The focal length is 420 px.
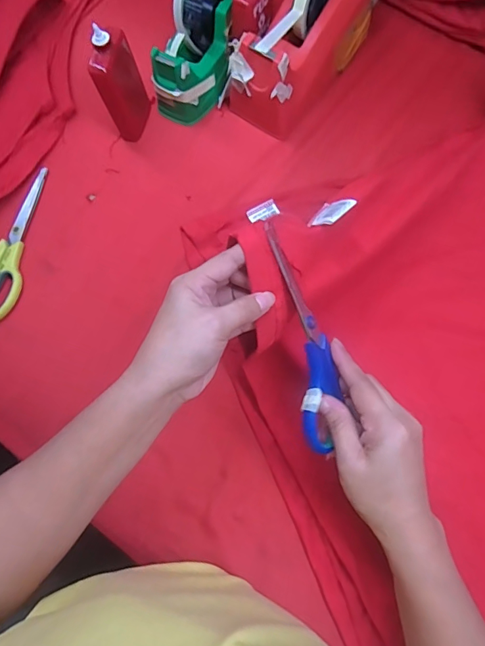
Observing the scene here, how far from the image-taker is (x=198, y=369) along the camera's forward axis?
28.5 cm

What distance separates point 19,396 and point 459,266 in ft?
1.537

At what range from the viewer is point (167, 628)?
0.230 metres

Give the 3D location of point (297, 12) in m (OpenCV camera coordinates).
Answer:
(0.056, -0.314, 0.430)

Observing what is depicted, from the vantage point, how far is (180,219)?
469mm

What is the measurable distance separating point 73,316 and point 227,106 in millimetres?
305

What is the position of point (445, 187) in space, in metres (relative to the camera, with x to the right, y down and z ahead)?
(0.207, -0.138, 0.427)

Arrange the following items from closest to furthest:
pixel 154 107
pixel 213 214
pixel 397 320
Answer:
1. pixel 397 320
2. pixel 213 214
3. pixel 154 107

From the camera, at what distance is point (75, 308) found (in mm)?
450

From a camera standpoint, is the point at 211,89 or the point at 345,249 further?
the point at 211,89

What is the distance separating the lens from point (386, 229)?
1.281ft

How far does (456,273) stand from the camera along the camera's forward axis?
1.385ft

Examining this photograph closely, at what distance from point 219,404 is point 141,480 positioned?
4.25 inches

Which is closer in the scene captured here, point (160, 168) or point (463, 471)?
point (463, 471)

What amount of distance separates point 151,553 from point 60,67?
1.860 feet

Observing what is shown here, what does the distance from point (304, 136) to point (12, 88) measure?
1.173 feet

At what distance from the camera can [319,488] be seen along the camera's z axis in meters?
0.384

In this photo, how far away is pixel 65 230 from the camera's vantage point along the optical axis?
0.479 m

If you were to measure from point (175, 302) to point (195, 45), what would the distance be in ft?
1.170

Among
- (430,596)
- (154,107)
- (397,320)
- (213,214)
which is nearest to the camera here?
(430,596)

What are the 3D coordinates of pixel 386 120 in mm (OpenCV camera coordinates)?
(168, -237, 491)

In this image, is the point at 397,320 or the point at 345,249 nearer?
the point at 345,249

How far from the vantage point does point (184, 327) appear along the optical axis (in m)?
0.279
